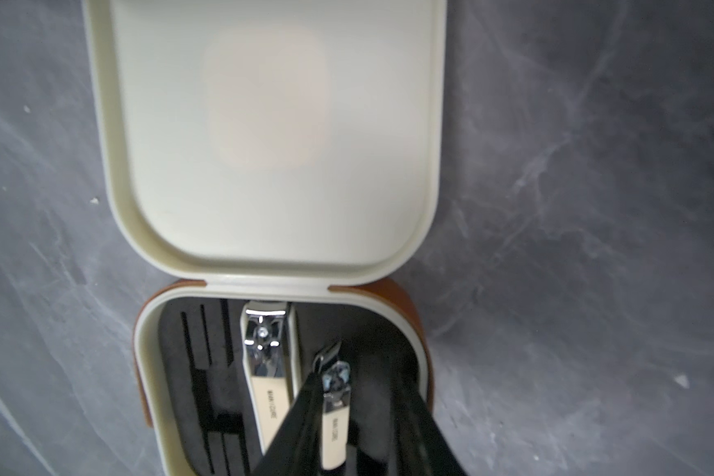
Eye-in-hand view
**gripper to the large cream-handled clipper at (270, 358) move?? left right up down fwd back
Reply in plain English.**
Move the gripper 1.0 in left, 0.3 in up and 0.2 in forward.

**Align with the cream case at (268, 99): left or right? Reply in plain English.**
Pretty sure it's left.

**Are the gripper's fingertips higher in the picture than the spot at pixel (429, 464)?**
Yes.

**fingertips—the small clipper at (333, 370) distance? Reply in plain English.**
Around 0.3 in to the small clipper at (333, 370).

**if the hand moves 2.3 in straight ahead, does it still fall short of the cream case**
no

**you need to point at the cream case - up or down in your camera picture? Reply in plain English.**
Needs to go up.

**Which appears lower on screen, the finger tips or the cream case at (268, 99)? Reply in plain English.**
The finger tips are lower in the frame.

